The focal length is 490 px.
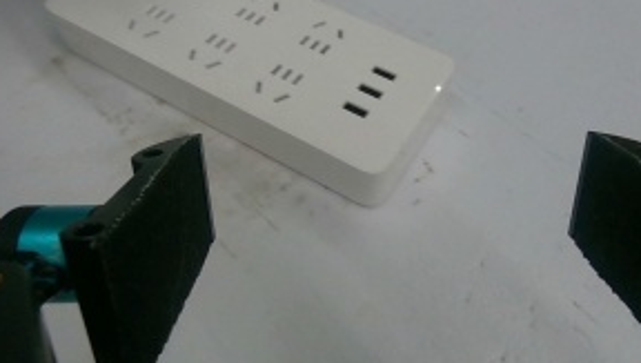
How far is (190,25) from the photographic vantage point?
26.3 centimetres

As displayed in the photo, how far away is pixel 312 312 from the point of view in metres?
0.21

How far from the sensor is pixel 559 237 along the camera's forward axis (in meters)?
0.22

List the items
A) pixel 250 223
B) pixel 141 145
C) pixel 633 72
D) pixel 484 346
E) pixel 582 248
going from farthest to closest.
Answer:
pixel 633 72 > pixel 141 145 > pixel 250 223 > pixel 484 346 > pixel 582 248

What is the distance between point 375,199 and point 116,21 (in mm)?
168

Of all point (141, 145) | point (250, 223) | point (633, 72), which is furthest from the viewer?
point (633, 72)

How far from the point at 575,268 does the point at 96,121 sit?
0.825ft

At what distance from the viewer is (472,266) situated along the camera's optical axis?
21.5 cm

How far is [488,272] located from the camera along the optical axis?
21.3cm

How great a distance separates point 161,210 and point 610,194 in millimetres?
88

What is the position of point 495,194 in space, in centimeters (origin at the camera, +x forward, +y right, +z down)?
(23.5, 8.7, 0.7)

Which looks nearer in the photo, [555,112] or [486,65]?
[555,112]

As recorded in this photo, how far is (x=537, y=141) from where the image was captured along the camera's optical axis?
0.25m

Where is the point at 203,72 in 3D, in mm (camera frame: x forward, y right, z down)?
(244, -57, -54)

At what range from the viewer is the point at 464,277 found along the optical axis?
0.21m

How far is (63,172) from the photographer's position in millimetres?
249

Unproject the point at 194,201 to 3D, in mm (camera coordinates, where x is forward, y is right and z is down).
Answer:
(105, -27, 4)

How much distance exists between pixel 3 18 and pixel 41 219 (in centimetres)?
29.2

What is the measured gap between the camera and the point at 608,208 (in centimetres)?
9.5

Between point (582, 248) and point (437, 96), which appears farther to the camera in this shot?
point (437, 96)

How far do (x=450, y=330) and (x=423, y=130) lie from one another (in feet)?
0.32

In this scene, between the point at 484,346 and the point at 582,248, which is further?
the point at 484,346

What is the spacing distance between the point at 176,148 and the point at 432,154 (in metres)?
0.17
